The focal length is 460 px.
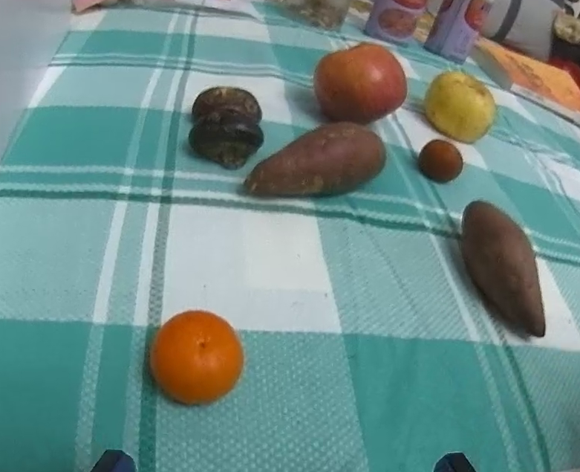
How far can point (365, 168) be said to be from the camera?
254 millimetres

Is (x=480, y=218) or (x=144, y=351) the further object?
(x=480, y=218)

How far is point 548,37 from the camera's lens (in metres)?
1.312

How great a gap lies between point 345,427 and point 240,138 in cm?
16.2

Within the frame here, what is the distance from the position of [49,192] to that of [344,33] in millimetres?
443

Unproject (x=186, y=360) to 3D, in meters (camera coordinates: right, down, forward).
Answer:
(-0.034, 0.040, 0.143)

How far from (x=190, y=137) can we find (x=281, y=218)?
2.83 inches

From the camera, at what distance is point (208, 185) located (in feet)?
0.807

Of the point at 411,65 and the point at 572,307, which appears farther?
the point at 411,65

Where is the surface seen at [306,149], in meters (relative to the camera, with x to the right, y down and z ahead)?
(0.009, -0.046, 0.241)

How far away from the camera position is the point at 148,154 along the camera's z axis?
0.840 ft

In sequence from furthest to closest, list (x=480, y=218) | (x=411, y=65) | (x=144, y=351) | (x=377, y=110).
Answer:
(x=411, y=65), (x=377, y=110), (x=480, y=218), (x=144, y=351)

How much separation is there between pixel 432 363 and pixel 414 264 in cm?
6.2

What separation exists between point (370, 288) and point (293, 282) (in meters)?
0.039

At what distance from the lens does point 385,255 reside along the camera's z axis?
0.238 meters

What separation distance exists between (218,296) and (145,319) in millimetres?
33

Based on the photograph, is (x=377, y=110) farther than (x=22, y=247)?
Yes

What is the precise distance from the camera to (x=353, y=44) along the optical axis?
515mm

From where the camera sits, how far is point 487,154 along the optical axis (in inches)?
15.06

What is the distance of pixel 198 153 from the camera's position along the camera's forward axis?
0.267 m

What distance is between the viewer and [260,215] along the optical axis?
0.238m

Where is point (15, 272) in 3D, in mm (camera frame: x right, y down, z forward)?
(-120, 11, 176)

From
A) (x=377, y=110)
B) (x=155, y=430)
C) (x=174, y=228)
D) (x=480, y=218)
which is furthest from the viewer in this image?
(x=377, y=110)
